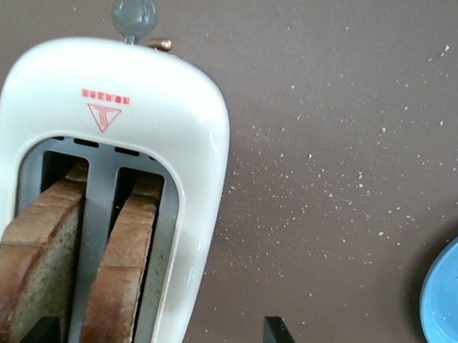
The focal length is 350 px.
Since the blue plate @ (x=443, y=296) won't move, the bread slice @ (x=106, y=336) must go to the right in the image to meet it.
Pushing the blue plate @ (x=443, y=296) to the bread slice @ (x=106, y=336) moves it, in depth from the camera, closer
